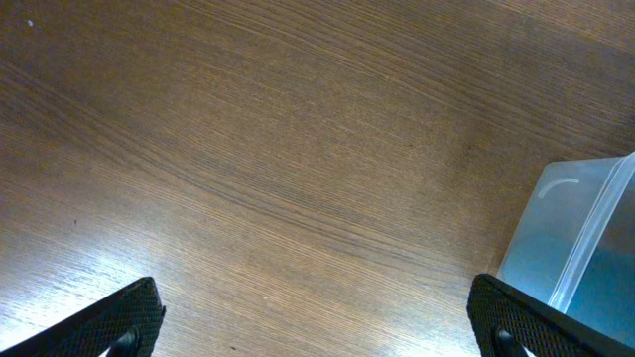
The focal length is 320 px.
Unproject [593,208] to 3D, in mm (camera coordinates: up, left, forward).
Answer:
(-19, -179, 207)

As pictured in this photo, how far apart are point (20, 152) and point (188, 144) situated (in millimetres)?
174

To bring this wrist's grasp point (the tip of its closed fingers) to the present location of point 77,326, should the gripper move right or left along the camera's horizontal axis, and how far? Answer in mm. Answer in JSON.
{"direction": "left", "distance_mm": 48}

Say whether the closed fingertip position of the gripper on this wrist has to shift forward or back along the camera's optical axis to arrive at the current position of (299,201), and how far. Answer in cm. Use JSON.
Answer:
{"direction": "forward", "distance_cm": 22.1}

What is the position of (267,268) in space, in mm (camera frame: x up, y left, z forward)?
(-89, 50, 322)

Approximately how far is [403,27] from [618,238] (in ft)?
0.948

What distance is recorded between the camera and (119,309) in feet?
0.248

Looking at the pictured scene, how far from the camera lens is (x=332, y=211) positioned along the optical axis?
12.42 inches

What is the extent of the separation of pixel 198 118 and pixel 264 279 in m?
0.172

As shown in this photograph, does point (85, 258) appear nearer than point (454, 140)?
No

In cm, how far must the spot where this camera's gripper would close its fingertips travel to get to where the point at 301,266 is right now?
23.2

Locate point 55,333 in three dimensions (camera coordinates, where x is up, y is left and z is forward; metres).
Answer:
(-0.030, 0.051, 0.062)

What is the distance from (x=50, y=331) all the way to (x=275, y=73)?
0.278 m

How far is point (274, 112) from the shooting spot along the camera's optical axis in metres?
0.311

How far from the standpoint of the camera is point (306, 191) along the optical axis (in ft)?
1.034

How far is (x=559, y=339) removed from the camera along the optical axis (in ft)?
0.202

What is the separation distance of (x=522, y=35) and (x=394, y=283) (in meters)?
0.264

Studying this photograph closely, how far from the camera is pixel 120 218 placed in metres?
0.324

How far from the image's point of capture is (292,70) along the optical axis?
30.7 cm

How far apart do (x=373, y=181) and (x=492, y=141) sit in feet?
0.391

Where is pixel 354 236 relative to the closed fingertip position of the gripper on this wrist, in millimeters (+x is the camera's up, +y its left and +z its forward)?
(-23, -37, 221)

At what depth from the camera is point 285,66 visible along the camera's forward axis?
0.307 meters

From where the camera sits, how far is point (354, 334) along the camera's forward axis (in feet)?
1.061

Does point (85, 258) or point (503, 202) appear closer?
point (503, 202)
